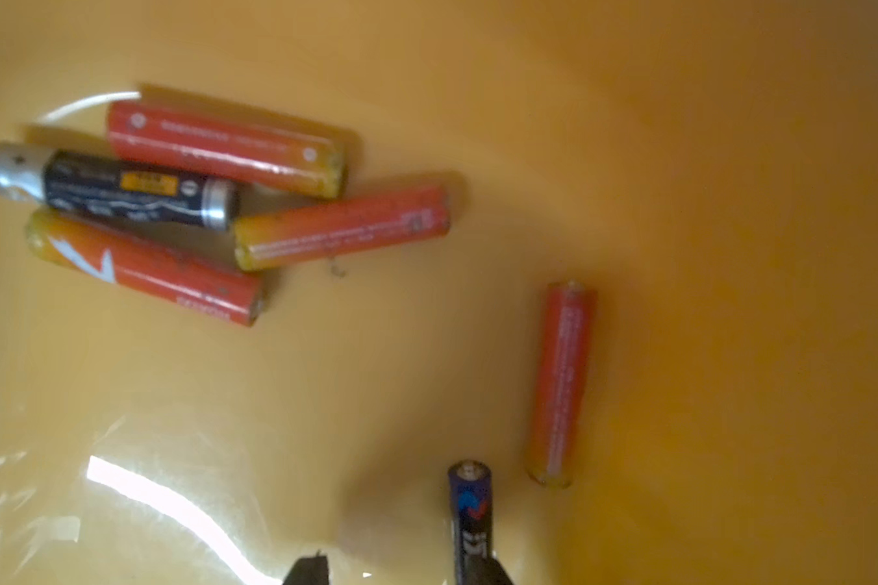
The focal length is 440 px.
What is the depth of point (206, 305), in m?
0.09
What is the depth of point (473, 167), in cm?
9.6
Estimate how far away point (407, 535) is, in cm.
11.2
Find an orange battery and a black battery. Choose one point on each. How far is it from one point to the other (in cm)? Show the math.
Orange battery: pixel (571, 300), depth ≈ 9.6 cm
Black battery: pixel (73, 181), depth ≈ 8.1 cm
Difference in the image plane ≈ 10.1 cm
Depth difference = 9.6 − 8.1 = 1.5 cm
Straight-line distance = √(difference in the image plane² + depth difference²) = √(10.1² + 1.5²) = 10.2 cm
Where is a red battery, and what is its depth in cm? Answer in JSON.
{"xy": [78, 243], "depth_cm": 8.3}
